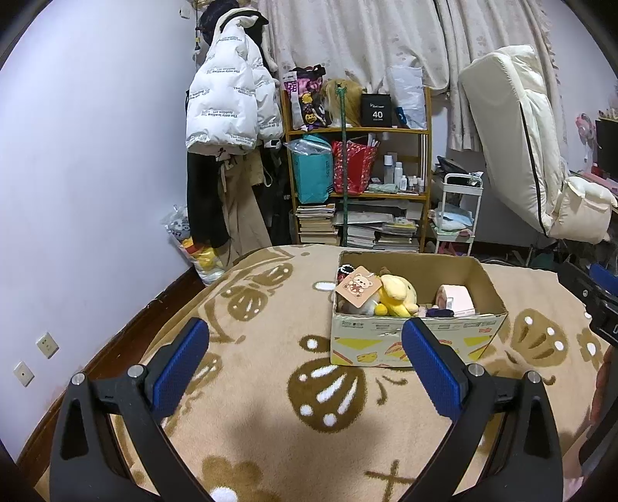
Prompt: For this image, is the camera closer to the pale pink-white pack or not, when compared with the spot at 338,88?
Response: Yes.

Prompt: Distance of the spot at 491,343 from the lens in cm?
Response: Roughly 29.8 centimeters.

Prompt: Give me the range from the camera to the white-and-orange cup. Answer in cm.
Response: White-and-orange cup not found.

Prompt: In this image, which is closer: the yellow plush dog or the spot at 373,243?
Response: The yellow plush dog.

